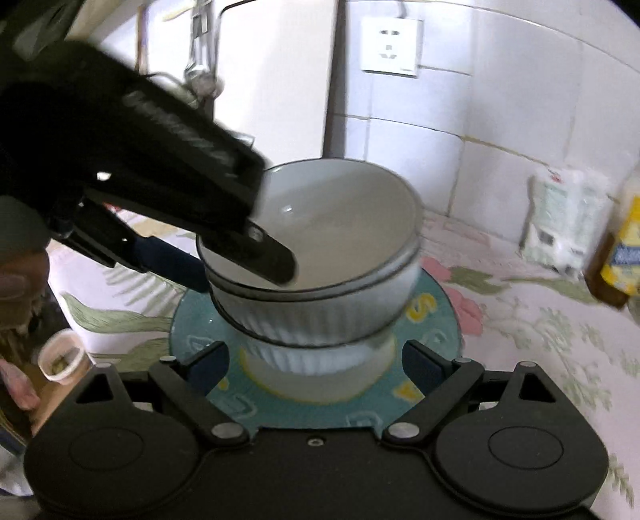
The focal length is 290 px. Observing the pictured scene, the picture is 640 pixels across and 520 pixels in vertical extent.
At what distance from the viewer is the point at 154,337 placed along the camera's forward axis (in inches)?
9.18

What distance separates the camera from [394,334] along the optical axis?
0.215 metres

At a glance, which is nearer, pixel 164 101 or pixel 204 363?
pixel 164 101

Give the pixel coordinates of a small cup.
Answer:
(60, 356)

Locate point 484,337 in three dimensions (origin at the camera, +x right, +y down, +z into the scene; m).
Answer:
(0.154, 0.055, 0.238)

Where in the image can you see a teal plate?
[432, 320]

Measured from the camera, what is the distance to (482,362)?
0.708ft

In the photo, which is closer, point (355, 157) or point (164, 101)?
point (164, 101)

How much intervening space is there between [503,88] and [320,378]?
40.8cm

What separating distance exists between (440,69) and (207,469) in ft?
1.503

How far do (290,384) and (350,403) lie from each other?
0.039 metres

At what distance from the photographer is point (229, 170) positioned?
7.3 centimetres

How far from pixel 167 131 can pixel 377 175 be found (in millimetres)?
131

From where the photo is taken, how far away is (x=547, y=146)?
0.915 feet

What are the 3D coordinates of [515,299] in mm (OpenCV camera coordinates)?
(222, 24, 276)

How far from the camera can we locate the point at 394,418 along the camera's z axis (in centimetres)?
14.9

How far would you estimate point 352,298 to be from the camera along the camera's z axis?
0.115 meters

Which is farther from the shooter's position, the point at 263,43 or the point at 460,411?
the point at 263,43

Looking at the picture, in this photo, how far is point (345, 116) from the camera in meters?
0.429
